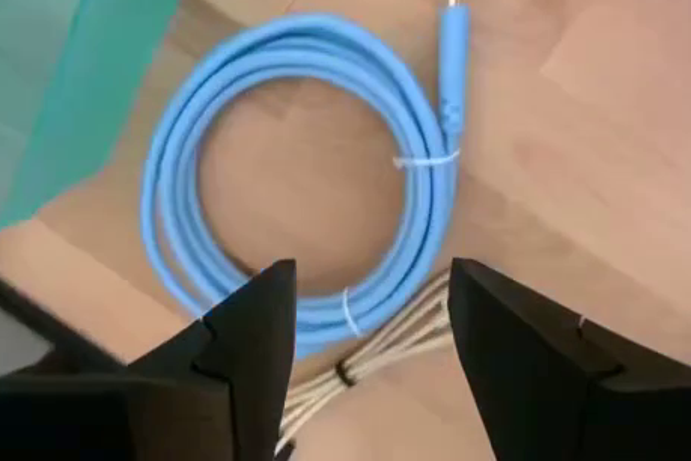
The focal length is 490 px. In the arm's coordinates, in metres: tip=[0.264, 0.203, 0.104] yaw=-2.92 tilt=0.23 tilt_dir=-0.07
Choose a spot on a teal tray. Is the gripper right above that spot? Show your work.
Teal tray: at (5, 39)
Where the gripper would land: (406, 159)
Error right in the picture ≈ -0.208 m
Error up in the picture ≈ 0.053 m
Picture right, in the arm's axes = (cos(yaw), sin(yaw)) = (cos(-2.92), sin(-2.92)) = (-0.976, -0.220)
Picture up, in the arm's axes = (-sin(yaw), cos(yaw)) = (0.220, -0.976)
Move = error right × picture right + error up × picture up = -0.208 × (-0.976, -0.220) + 0.053 × (0.220, -0.976) = (0.215, -0.006) m
New position = tip + move = (0.264, 0.203) + (0.215, -0.006) = (0.479, 0.197) m
Length of the move = √(0.215² + (-0.006)²) = 0.215 m
Lined up (within 0.02 m)? 0.215 ≥ 0.02, so no
